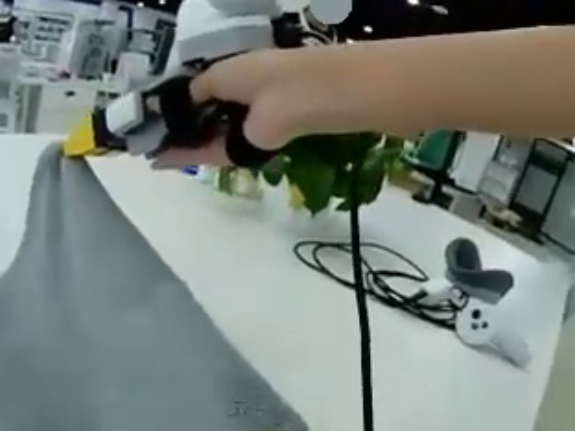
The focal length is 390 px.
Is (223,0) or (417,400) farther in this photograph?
(417,400)

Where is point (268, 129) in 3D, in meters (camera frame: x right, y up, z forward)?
(-0.012, 0.052, 0.235)

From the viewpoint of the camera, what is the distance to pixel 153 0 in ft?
17.304

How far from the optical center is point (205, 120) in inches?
10.99

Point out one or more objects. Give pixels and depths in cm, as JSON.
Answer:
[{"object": "gray towel", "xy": [17, 384], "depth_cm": 22.1}]

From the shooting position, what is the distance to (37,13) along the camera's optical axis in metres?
4.573

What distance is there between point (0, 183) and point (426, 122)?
2.201 feet

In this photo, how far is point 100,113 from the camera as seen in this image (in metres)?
0.269

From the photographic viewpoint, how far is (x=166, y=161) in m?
0.296

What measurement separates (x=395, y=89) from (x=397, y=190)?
160.8cm

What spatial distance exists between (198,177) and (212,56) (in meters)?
0.667

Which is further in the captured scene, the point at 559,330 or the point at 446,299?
the point at 559,330

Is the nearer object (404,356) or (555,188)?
(404,356)

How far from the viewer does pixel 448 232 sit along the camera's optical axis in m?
1.229

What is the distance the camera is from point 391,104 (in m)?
0.194

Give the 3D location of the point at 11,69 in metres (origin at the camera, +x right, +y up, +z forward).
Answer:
(-1.838, 1.030, 1.990)

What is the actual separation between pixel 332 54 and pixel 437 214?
4.744 feet

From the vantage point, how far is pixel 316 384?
0.348 metres
